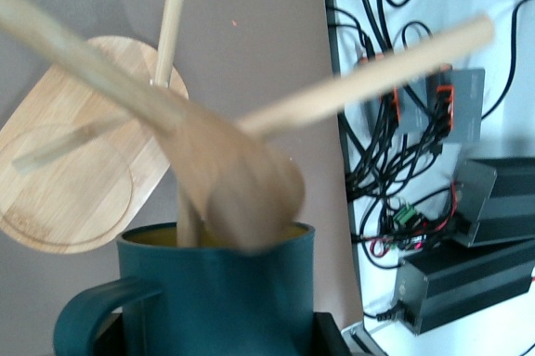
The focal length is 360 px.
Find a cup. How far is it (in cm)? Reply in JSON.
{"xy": [217, 316], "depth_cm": 11.1}
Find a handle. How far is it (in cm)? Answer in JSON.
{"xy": [84, 314], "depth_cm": 9.9}
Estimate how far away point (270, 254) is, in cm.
11.4
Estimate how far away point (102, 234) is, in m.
0.364
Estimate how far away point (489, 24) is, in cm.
10.0
